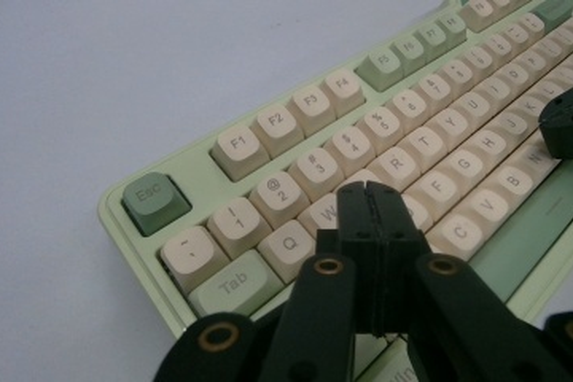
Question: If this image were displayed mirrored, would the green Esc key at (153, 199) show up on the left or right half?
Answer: right

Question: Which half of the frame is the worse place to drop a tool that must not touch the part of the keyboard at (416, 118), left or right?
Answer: right

